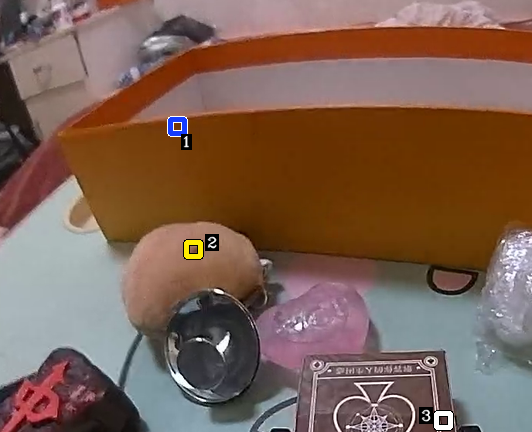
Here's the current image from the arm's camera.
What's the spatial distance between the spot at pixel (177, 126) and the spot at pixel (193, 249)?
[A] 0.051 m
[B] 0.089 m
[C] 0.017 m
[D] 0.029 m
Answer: [A]
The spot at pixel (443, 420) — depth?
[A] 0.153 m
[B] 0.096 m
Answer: [B]
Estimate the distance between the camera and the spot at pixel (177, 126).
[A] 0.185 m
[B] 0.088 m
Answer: [A]
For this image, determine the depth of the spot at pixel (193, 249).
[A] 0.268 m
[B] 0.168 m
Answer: [B]
